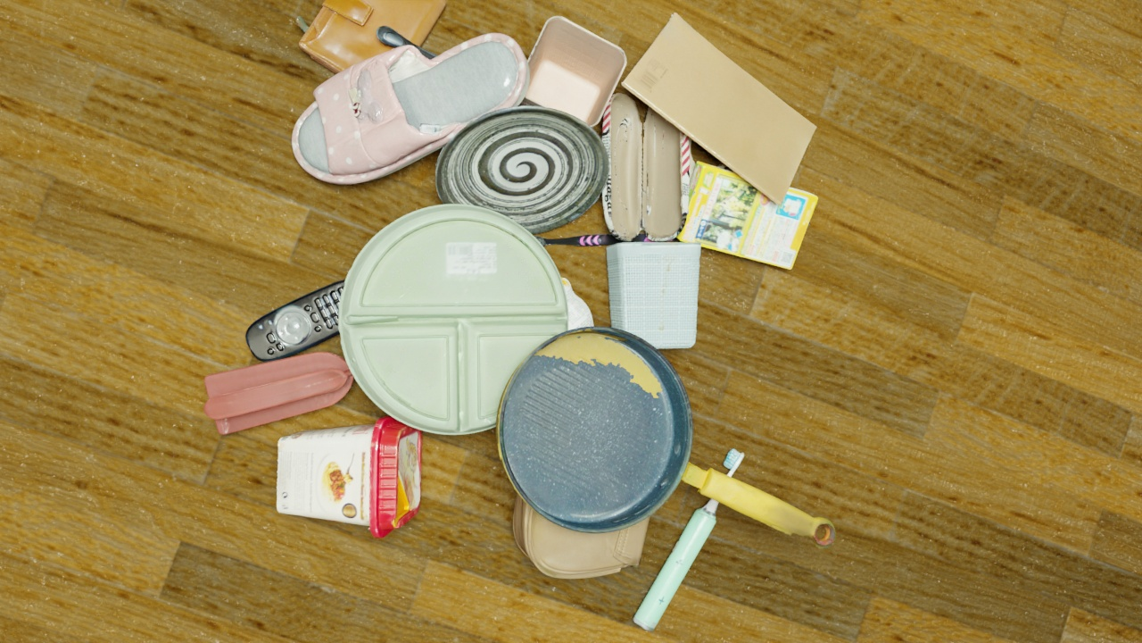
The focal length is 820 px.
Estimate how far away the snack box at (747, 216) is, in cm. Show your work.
Opposite edges: (689, 200), (805, 233)
True span parallel to the image plane ≈ 13.4 cm
Span in pixels = √((805 − 689)² + (233 − 200)²) = 121 px
Distance = focal length × true span ÷ span in pixels = 820 × 13.4 ÷ 121 = 90.8 cm
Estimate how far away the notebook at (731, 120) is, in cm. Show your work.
Opposite edges: (647, 49), (800, 164)
True span parallel to the image plane ≈ 20.9 cm
Span in pixels = √((800 − 647)² + (164 − 49)²) = 191 px
Distance = focal length × true span ÷ span in pixels = 820 × 20.9 ÷ 191 = 89.7 cm
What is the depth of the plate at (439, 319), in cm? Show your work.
Opposite edges: (339, 322), (568, 322)
True span parallel to the image plane ≈ 22.5 cm
Span in pixels = 568 − 339 = 229 px
Distance = focal length × true span ÷ span in pixels = 820 × 22.5 ÷ 229 = 80.6 cm
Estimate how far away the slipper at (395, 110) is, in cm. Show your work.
Opposite edges: (293, 155), (521, 50)
True span parallel to the image plane ≈ 25.0 cm
Span in pixels = √((521 − 293)² + (155 − 50)²) = 251 px
Distance = focal length × true span ÷ span in pixels = 820 × 25.0 ÷ 251 = 81.7 cm
